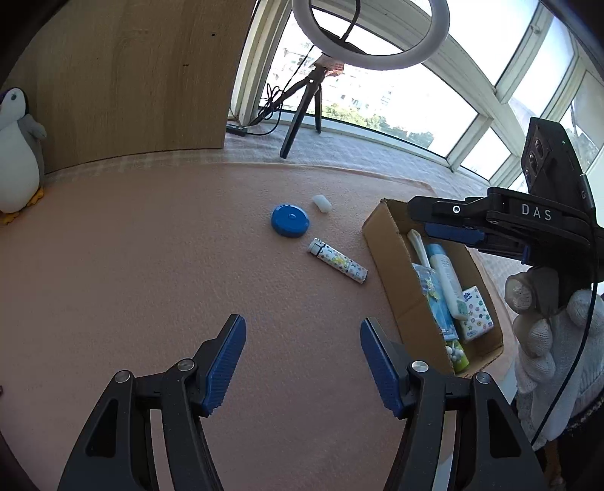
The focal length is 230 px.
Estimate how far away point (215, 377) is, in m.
0.07
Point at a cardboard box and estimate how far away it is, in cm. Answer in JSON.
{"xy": [387, 227], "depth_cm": 29.0}
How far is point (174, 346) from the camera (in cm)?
17.9
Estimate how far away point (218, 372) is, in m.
0.07
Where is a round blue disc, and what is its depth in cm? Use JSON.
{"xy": [290, 220], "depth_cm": 29.5}
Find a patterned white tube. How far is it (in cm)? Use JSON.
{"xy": [319, 249], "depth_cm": 28.8}
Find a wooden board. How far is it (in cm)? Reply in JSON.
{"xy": [151, 99], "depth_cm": 24.3}
